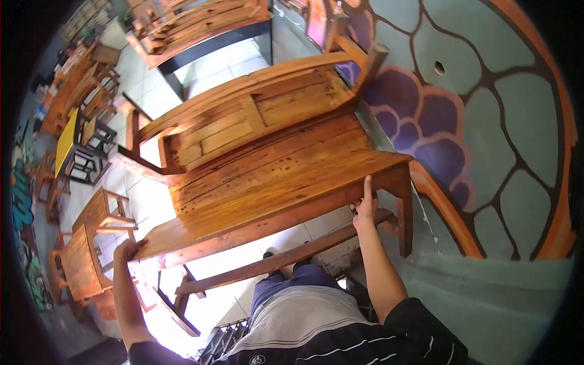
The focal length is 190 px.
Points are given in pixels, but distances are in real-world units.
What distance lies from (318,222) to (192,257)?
113.5 centimetres

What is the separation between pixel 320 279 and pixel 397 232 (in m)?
0.362

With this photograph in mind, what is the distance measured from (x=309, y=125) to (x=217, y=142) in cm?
43.6

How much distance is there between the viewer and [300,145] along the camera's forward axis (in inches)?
32.51

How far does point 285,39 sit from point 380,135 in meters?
1.069

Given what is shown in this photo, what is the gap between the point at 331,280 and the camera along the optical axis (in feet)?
2.398

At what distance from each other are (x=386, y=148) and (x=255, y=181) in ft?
2.074

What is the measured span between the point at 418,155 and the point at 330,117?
1.456 ft

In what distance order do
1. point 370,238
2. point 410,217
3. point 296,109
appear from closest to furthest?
1. point 370,238
2. point 410,217
3. point 296,109

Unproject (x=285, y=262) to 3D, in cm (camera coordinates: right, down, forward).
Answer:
(-3.9, 25.9, 61.7)

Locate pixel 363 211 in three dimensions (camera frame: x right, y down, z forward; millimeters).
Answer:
(173, 61, 465)

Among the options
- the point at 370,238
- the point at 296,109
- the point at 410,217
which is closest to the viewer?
the point at 370,238

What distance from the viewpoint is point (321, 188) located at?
1.533 ft

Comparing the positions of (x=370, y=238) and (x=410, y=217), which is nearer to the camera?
(x=370, y=238)

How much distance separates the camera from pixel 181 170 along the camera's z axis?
693mm

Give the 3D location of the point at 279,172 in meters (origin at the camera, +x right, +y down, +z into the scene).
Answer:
(-0.075, -0.069, 0.797)

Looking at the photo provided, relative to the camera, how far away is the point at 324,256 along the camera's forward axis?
1.447 meters

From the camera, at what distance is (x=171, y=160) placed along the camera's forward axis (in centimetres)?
75.0

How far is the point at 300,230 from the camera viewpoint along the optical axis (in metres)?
1.485

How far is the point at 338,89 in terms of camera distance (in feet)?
2.802

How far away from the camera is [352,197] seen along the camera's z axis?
0.485 m
